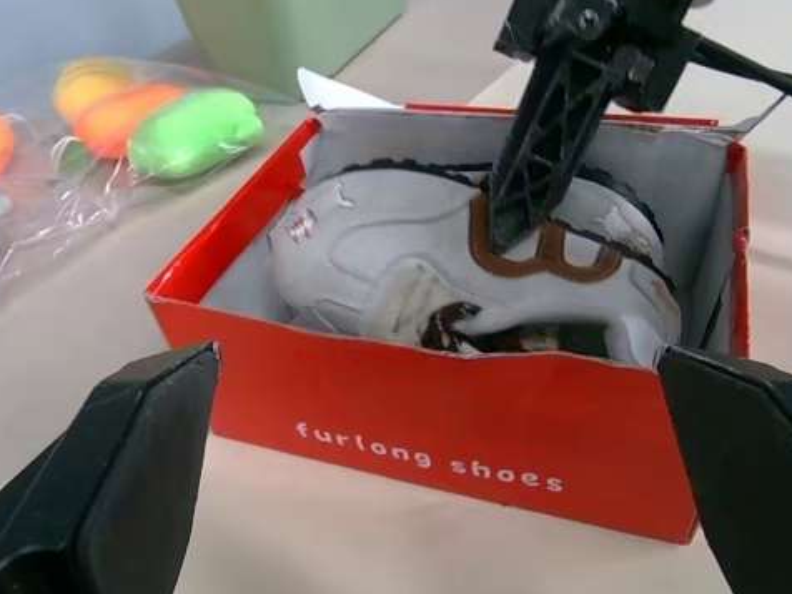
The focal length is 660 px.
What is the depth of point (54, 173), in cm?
44.9
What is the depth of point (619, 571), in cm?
21.1
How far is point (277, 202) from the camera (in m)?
0.298
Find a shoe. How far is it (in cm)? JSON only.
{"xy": [383, 257], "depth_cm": 24.0}
